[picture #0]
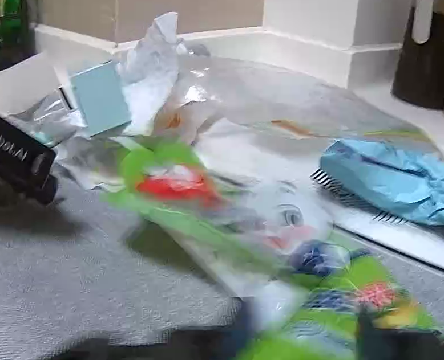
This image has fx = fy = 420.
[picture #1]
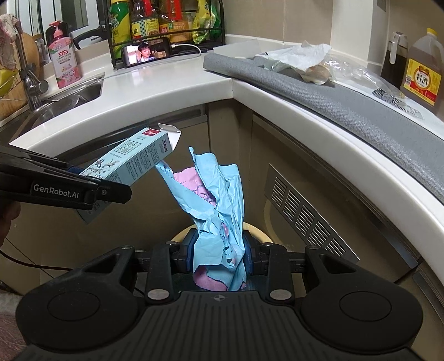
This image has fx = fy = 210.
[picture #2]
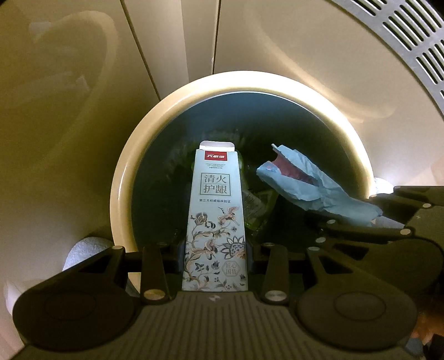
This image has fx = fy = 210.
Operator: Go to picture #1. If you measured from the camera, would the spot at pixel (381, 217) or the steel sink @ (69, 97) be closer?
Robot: spot at pixel (381, 217)
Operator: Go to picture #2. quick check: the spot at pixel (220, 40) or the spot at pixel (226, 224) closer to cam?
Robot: spot at pixel (226, 224)
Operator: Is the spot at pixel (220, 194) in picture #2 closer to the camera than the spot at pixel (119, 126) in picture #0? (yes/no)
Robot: yes
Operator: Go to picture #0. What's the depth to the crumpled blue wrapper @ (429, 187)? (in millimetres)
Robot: 217
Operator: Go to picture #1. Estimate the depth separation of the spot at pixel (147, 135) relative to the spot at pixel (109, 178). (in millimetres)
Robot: 49
